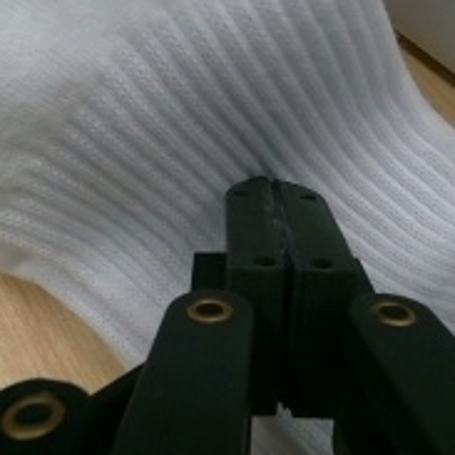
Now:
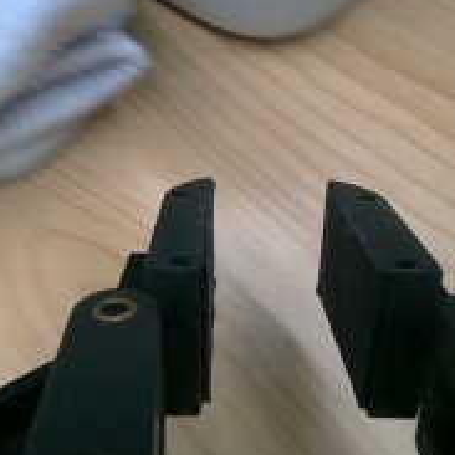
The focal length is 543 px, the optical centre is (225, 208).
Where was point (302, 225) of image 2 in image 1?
out of view
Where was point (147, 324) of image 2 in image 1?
on the gripper
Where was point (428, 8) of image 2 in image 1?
out of view
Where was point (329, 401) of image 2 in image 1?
out of view
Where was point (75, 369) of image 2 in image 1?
on the gripper
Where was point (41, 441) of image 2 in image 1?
on the gripper
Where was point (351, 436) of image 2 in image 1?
out of view
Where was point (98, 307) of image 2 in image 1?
on the gripper
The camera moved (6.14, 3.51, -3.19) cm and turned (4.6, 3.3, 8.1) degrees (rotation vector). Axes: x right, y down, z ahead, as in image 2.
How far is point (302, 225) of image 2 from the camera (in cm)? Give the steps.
Same point in image 1: out of view, so can't triangulate
Depth by eye ≈ 14.1 cm
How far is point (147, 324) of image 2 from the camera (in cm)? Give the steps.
Same point in image 1: it moves with the camera, so can't triangulate
Depth by eye ≈ 6.7 cm
